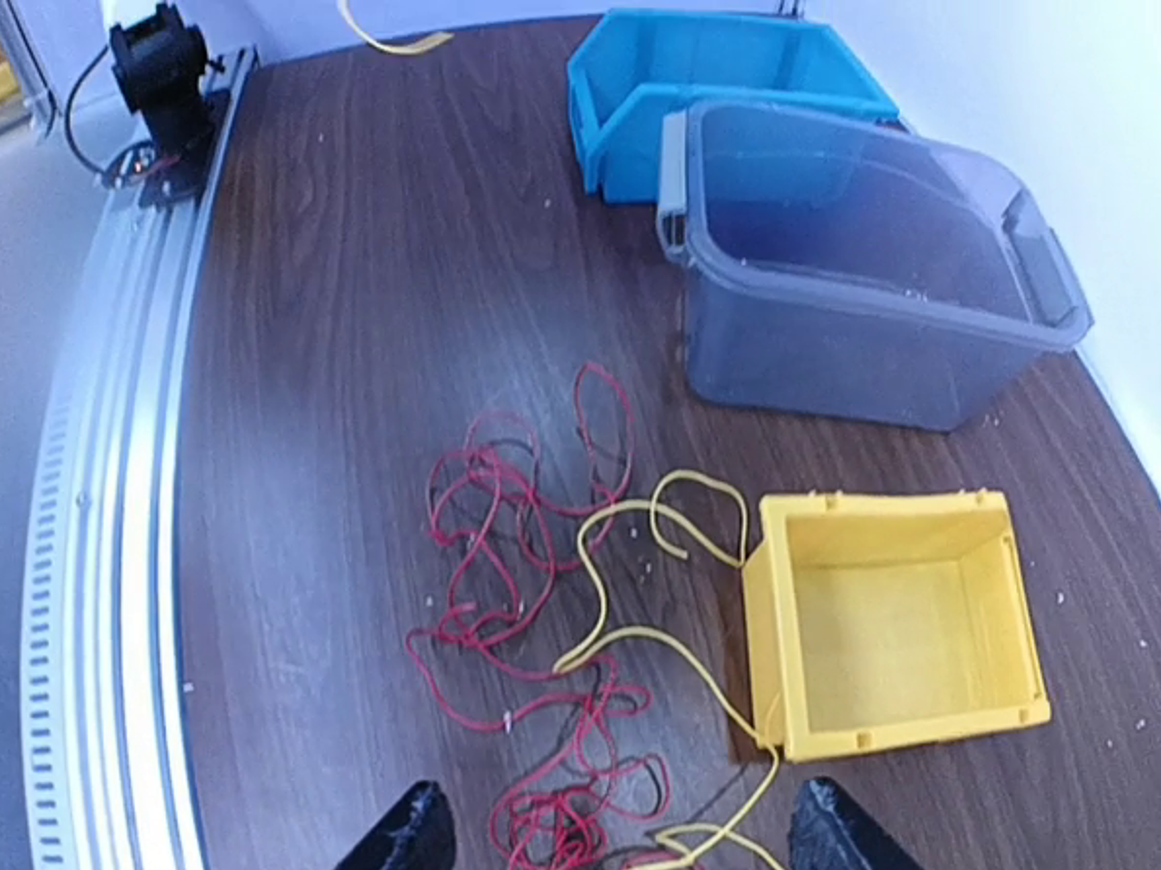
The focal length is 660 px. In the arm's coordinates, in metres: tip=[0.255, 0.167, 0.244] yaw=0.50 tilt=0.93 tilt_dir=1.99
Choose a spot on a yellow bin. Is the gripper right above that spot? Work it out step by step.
Yellow bin: at (886, 605)
Where the gripper would land: (573, 806)
Gap right in the picture ~ 0.180 m
Gap up in the picture ~ 0.104 m
Picture right, in the arm's axes = (cos(yaw), sin(yaw)) = (cos(0.50), sin(0.50)) = (0.878, 0.479)
Picture up, in the arm's axes = (-sin(yaw), cos(yaw)) = (-0.479, 0.878)
Move = gap right * picture right + gap up * picture up = 0.180 * (0.878, 0.479) + 0.104 * (-0.479, 0.878) = (0.108, 0.178) m
Target = tip + move = (0.255, 0.167) + (0.108, 0.178) = (0.363, 0.345) m
Distance to move = sqrt(0.108**2 + 0.178**2) = 0.208 m
Lined up (within 0.02 m)? 0.208 >= 0.02, so no
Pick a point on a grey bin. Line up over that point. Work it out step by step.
Grey bin: at (834, 219)
Where the gripper would land: (573, 806)
Gap right in the picture ~ 0.177 m
Gap up in the picture ~ 0.365 m
Picture right, in the arm's axes = (cos(yaw), sin(yaw)) = (cos(0.50), sin(0.50)) = (0.878, 0.479)
Picture up, in the arm's axes = (-sin(yaw), cos(yaw)) = (-0.479, 0.878)
Move = gap right * picture right + gap up * picture up = 0.177 * (0.878, 0.479) + 0.365 * (-0.479, 0.878) = (-0.019, 0.405) m
Target = tip + move = (0.255, 0.167) + (-0.019, 0.405) = (0.236, 0.572) m
Distance to move = sqrt((-0.019)**2 + 0.405**2) = 0.405 m
Lined up before the move (within 0.02 m)? 0.405 >= 0.02, so no
